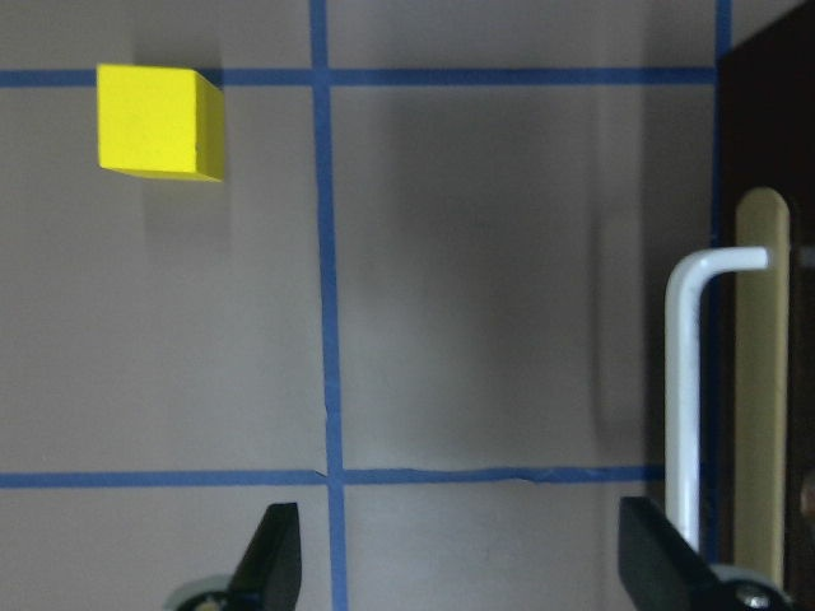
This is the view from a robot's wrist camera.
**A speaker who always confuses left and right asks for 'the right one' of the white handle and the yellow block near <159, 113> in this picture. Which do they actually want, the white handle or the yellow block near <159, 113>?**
the yellow block

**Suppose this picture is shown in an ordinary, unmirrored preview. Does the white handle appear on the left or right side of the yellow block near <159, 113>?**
right

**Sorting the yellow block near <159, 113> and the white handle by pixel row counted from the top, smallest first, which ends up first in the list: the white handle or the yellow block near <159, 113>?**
the yellow block

